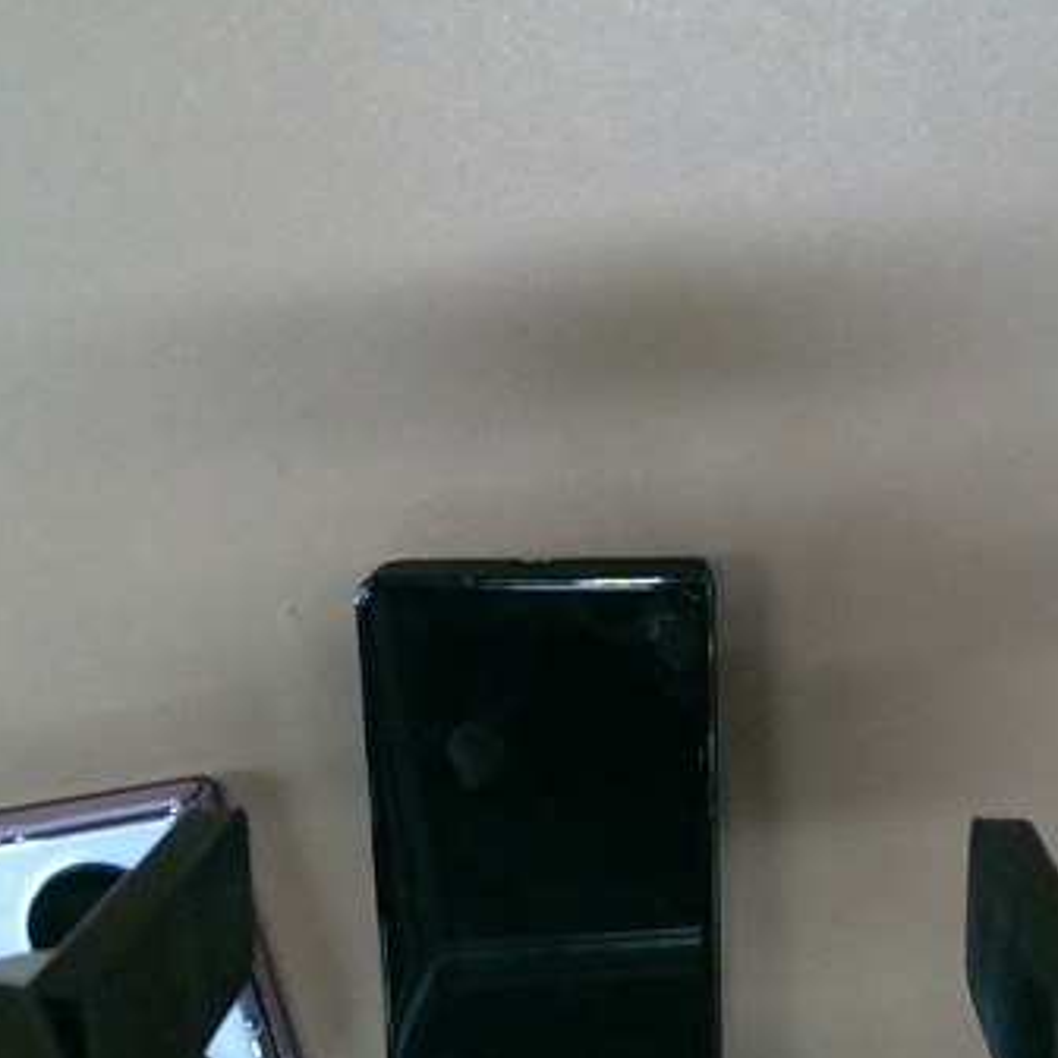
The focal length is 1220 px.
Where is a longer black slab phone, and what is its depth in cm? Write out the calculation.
Pixel: (536, 691)
Endpoints: (375, 844), (715, 840)
Size in the image = √((715 - 375)² + (844 - 840)²) = 340 px
True size ≈ 6.9 cm
Distance from the camera = focal length × true size / size in the image = 1220 × 6.9 / 340 = 24.8 cm
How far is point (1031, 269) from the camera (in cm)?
23.4
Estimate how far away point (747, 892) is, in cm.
26.0
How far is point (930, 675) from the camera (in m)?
0.250
